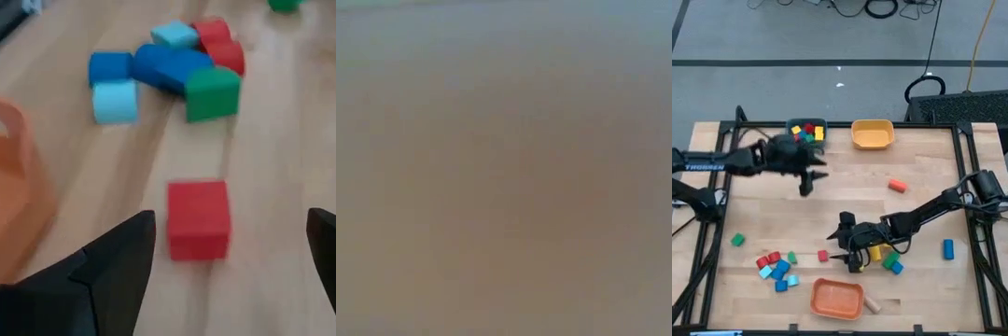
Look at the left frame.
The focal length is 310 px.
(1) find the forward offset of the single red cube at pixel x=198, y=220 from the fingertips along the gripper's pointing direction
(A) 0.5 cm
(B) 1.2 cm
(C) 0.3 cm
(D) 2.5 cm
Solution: D
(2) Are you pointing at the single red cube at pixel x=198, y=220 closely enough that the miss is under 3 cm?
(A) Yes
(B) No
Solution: A
